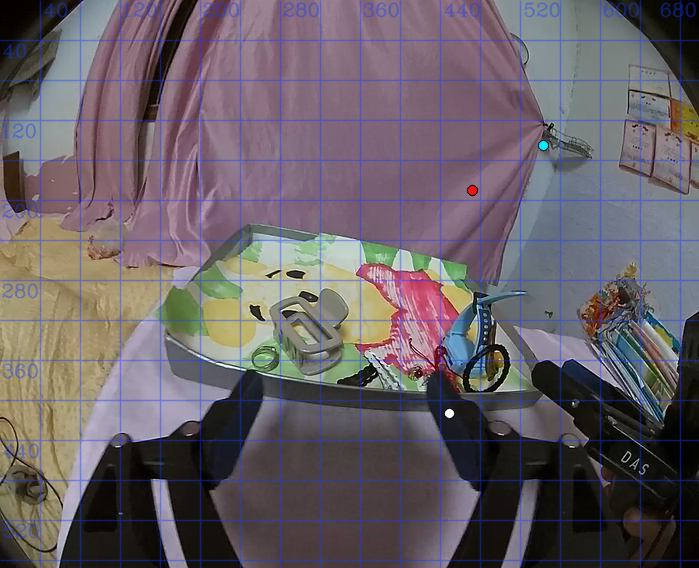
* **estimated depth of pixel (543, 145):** 0.909 m.
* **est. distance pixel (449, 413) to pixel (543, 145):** 1.536 m.
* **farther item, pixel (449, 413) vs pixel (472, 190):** Pixel (472, 190).
